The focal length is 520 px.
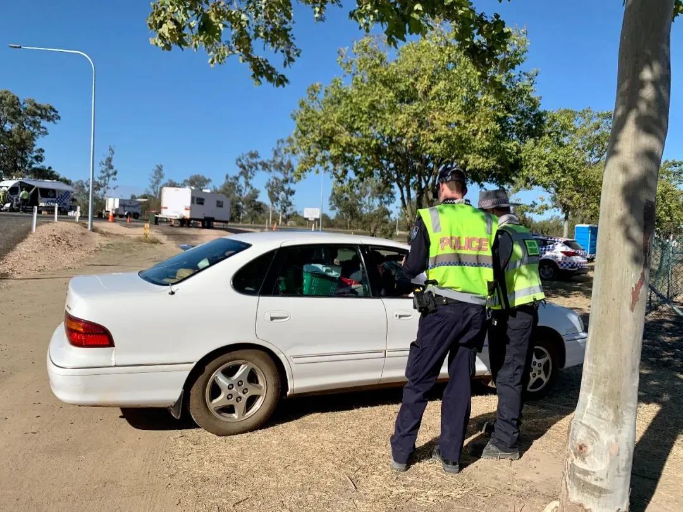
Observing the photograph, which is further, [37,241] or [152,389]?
[37,241]

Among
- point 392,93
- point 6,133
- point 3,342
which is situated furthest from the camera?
point 6,133

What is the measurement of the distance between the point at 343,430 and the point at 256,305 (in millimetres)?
1141

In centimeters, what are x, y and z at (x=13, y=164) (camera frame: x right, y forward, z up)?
(-3610, 5738, 1006)

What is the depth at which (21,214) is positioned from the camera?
32.6 m

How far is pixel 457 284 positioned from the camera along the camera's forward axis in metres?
3.13

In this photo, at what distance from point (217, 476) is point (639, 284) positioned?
2.55 meters

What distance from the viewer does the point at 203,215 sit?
39.6 meters

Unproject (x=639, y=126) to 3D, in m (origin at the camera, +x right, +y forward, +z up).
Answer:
(1.39, 2.42, 0.60)

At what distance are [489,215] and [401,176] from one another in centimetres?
1056

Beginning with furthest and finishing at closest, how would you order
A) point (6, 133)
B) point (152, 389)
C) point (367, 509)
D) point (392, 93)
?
point (6, 133)
point (392, 93)
point (152, 389)
point (367, 509)

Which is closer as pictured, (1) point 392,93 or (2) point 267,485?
(2) point 267,485

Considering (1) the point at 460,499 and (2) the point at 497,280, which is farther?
(2) the point at 497,280

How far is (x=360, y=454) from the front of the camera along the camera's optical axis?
349cm

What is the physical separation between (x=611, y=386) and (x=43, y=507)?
2.98 m

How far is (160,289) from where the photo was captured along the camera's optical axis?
364 centimetres

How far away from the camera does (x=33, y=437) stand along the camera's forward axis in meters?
3.61

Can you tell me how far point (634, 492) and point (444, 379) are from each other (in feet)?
5.25

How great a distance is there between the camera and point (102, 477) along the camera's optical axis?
314 centimetres

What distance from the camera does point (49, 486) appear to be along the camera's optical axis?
300 centimetres

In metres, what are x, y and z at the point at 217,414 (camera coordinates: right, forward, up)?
(-0.87, 3.68, -1.12)

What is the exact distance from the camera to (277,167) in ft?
214

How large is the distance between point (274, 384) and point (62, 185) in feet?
156
